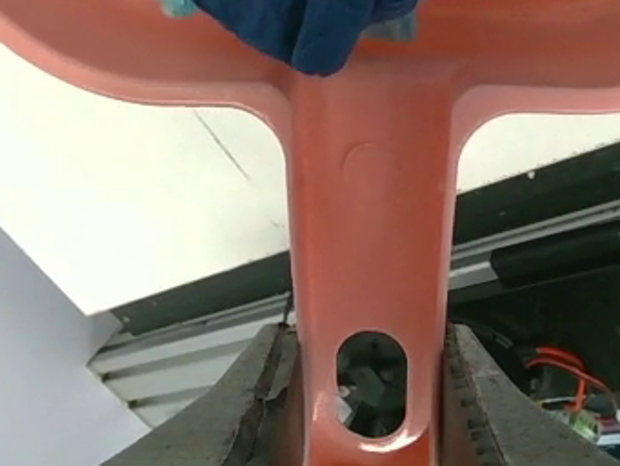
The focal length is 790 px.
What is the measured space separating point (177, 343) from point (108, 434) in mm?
121

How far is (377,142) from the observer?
0.117 metres

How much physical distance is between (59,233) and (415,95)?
0.413 meters

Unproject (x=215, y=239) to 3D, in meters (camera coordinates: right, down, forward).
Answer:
(-0.047, 0.005, 0.424)

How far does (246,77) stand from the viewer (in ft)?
0.397

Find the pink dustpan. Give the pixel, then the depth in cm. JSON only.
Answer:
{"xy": [371, 202], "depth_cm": 12.1}

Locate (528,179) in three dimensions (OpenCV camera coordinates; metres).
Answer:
(0.087, -0.020, 0.307)

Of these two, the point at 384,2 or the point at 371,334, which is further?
the point at 371,334

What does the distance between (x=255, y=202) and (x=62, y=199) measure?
0.138 meters

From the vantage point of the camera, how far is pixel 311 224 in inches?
4.87

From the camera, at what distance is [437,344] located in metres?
0.123

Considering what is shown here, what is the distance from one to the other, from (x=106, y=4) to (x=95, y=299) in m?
0.413

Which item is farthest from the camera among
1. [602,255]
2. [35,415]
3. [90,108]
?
[35,415]

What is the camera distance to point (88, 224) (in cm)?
47.2

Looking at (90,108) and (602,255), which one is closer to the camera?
(602,255)

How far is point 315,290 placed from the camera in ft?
0.420

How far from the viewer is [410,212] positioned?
12.1 cm

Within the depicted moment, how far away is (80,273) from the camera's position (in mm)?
512
